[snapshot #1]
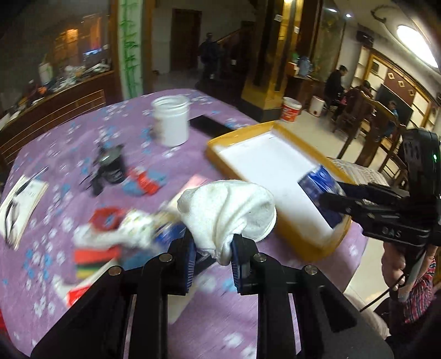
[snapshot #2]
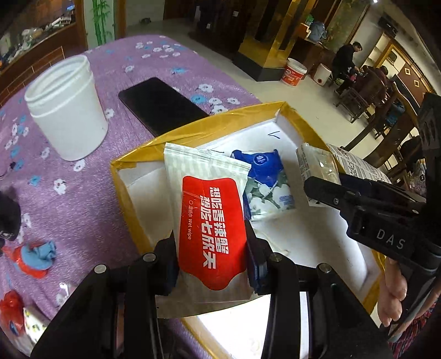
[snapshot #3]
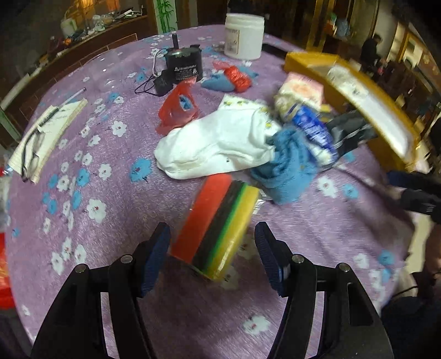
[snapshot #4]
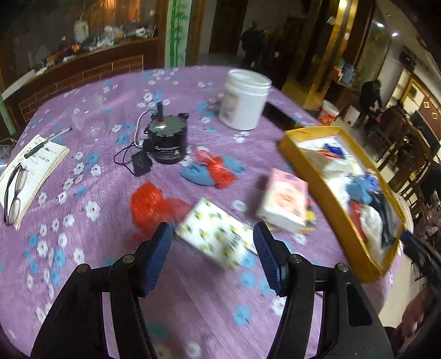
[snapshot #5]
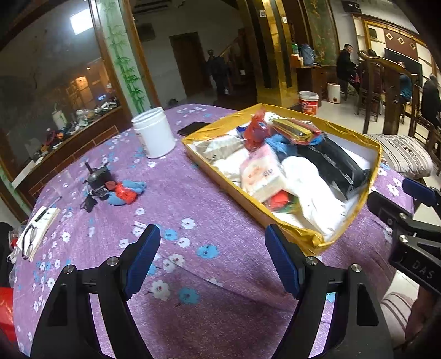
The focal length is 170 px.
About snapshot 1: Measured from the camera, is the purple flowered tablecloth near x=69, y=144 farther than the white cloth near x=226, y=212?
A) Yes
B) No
A) Yes
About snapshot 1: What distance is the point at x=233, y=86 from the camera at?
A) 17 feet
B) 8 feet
B) 8 feet
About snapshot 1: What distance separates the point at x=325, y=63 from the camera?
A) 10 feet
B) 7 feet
B) 7 feet
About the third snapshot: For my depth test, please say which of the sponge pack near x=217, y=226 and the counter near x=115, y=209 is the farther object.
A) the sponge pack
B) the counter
B) the counter
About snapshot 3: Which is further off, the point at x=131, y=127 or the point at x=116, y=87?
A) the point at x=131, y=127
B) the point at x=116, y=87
B) the point at x=116, y=87
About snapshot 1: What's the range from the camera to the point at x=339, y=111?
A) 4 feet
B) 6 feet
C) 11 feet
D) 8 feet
D) 8 feet
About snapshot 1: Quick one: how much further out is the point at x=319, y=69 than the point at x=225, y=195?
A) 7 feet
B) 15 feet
A) 7 feet
